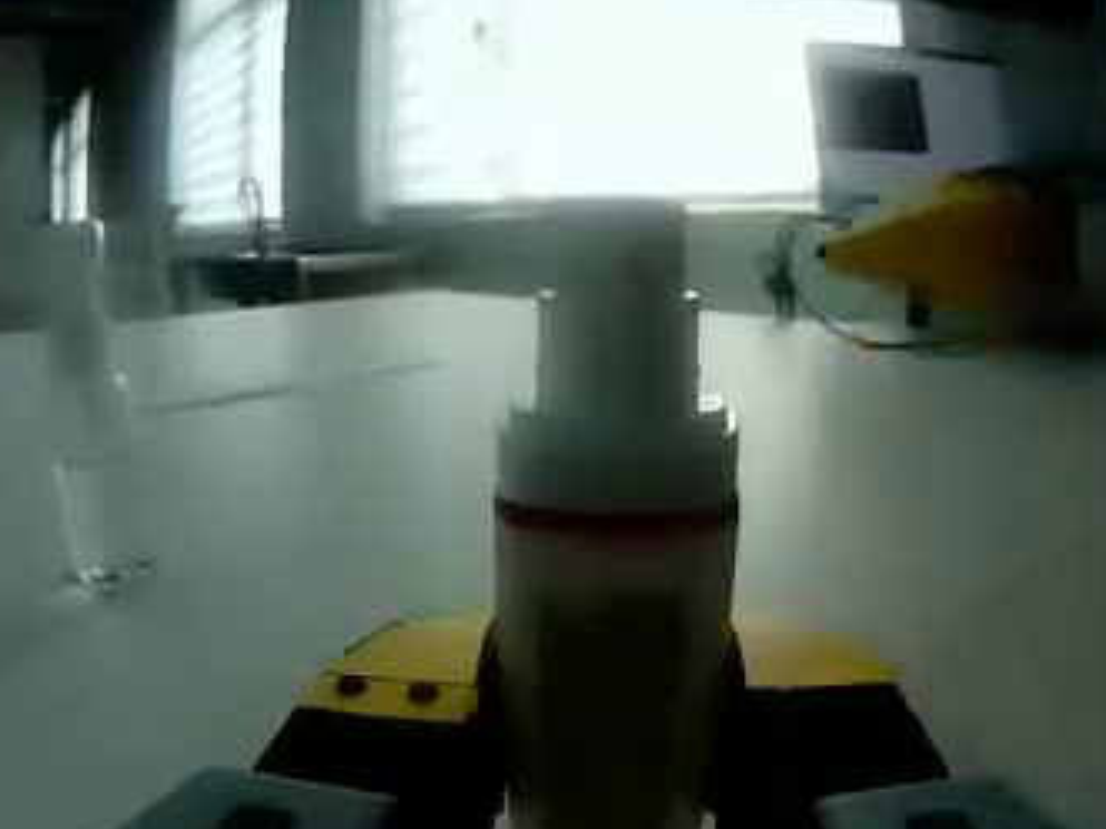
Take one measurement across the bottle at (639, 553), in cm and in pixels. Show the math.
Actual size ≈ 2.8 cm
Opposite edges: (496, 553), (733, 553)
Apparent size = 733 - 496 = 237 px
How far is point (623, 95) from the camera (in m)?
1.705
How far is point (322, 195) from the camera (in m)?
2.591
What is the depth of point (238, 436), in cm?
37.2
